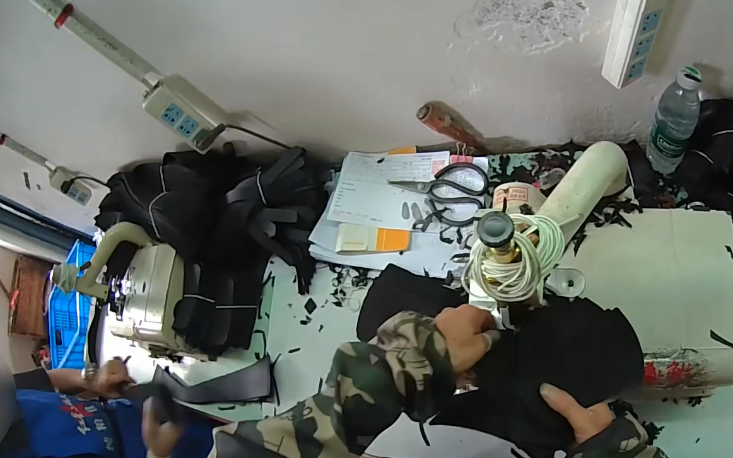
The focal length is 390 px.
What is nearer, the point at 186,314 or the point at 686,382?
the point at 686,382

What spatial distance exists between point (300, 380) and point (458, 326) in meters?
0.433

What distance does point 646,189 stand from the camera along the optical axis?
0.487 m

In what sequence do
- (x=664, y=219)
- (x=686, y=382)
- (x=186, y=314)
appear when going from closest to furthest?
(x=686, y=382) → (x=664, y=219) → (x=186, y=314)

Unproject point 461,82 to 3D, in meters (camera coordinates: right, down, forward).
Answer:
(0.129, -0.221, 0.535)

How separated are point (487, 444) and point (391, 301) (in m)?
0.266

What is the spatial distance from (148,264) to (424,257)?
680mm

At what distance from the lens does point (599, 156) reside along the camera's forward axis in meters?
0.323

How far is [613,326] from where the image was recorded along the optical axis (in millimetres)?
344

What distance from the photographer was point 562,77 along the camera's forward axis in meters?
0.468

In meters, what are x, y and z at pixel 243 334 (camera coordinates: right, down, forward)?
(-0.270, 0.210, 0.772)

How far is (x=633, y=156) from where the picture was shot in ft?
1.696

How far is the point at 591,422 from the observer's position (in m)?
0.284

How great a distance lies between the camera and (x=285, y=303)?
0.756 meters

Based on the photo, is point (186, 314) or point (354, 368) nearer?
point (354, 368)

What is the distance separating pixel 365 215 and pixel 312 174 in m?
0.129

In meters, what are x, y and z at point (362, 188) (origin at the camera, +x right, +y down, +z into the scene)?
(-0.009, -0.076, 0.726)

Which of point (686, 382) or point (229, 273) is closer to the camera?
point (686, 382)

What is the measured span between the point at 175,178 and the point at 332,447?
2.295 feet

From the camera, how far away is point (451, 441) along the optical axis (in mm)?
510

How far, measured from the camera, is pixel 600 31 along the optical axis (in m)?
0.366

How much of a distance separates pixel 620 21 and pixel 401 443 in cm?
66.8

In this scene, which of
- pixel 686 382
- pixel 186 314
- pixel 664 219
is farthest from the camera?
pixel 186 314
